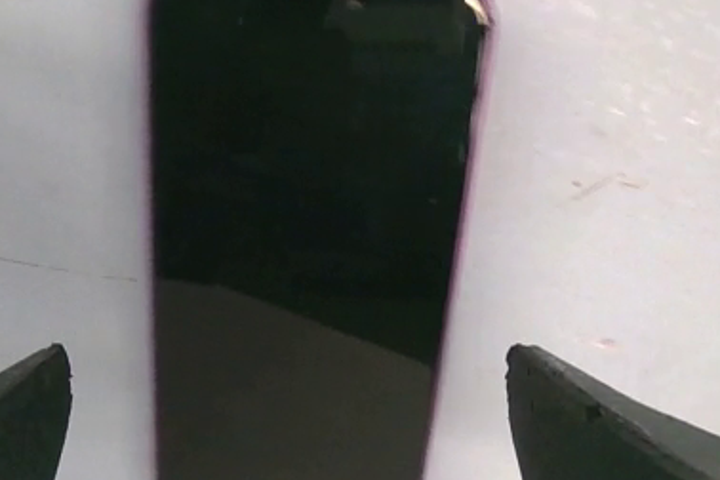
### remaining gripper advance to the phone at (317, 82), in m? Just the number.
0.052

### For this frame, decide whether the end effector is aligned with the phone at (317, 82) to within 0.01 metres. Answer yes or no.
no

